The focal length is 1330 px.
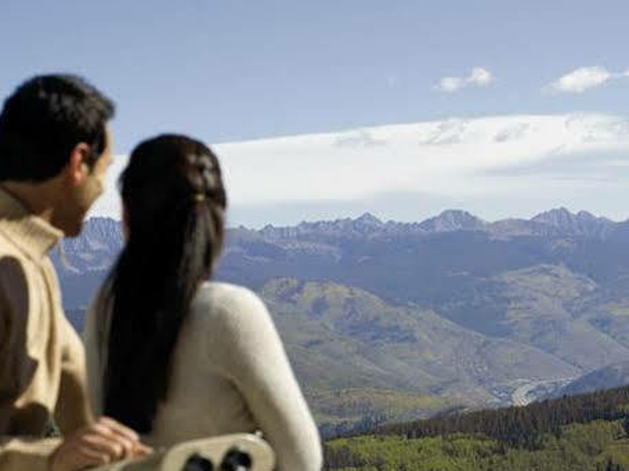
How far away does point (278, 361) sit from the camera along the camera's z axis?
2.76 meters

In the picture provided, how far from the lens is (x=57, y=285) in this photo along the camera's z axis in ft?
9.16

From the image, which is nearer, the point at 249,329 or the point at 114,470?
the point at 114,470

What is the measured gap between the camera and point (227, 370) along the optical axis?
2749 mm

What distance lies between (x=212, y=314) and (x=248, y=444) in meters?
0.47

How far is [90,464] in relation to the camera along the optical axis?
96.4 inches

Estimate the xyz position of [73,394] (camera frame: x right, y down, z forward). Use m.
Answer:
(-0.54, 0.36, 3.02)

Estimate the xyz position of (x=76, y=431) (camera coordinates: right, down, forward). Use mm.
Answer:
(-451, 373, 2547)

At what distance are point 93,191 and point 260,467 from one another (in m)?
0.77

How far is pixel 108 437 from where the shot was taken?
2473 mm

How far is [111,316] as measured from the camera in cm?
291

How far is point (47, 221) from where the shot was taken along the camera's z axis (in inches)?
112

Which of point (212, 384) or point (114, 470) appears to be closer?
point (114, 470)

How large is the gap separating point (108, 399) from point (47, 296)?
0.26 metres

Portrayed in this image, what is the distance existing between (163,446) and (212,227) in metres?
0.47

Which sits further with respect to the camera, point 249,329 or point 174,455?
point 249,329

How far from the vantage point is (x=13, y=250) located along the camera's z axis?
2746 mm

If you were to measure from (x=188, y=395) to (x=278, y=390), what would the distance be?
0.20 m

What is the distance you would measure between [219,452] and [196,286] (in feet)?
1.89

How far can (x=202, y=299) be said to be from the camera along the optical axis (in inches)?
109

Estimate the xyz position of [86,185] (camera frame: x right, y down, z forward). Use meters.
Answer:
(-0.48, -0.10, 2.81)
